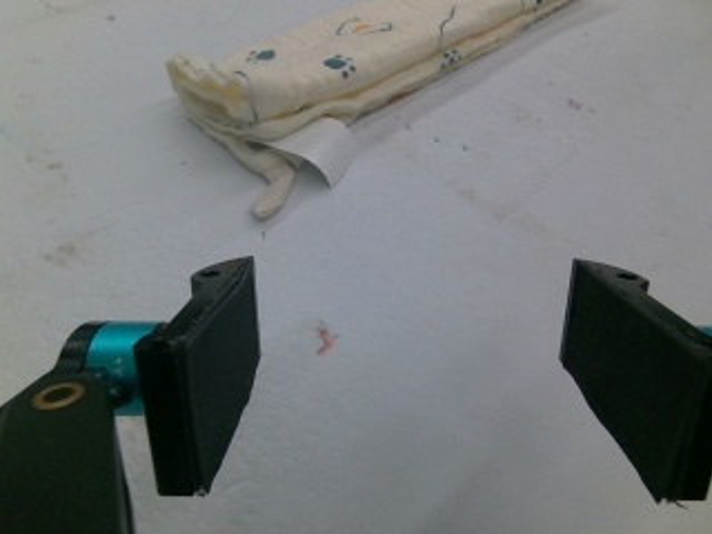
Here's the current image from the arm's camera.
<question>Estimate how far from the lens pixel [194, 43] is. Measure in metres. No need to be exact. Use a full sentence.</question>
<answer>In camera coordinates, pixel [194, 43] has a depth of 0.29 metres.</answer>
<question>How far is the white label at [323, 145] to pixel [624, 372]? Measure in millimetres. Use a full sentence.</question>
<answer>In the real scene, the white label at [323, 145] and pixel [624, 372] are separated by 161 millimetres, point to point.</answer>
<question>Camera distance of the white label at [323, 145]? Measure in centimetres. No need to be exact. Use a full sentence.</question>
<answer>The white label at [323, 145] lies at roughly 21 centimetres from the camera.</answer>
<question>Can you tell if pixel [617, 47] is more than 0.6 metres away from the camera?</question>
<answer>Nope</answer>
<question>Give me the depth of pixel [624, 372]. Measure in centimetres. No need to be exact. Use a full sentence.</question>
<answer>In this image, the depth of pixel [624, 372] is roughly 8 centimetres.</answer>
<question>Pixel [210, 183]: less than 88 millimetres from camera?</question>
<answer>Nope</answer>
